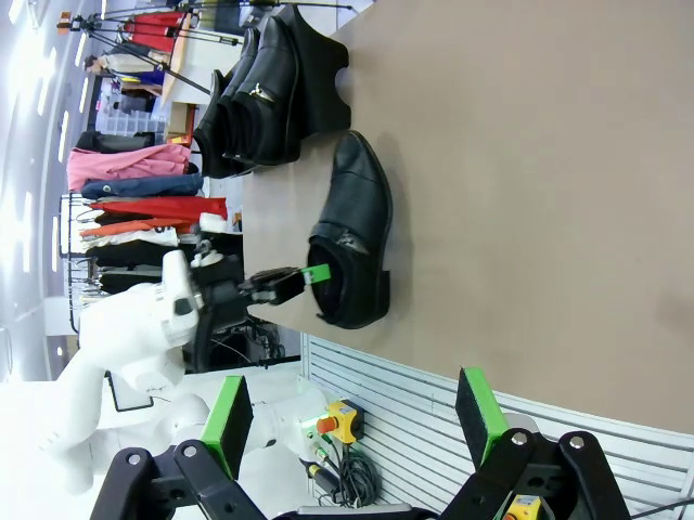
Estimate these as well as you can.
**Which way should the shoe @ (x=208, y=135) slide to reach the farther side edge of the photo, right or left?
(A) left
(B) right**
(B) right

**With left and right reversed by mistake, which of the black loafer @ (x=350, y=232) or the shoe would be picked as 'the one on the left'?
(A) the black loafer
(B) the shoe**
(A) the black loafer

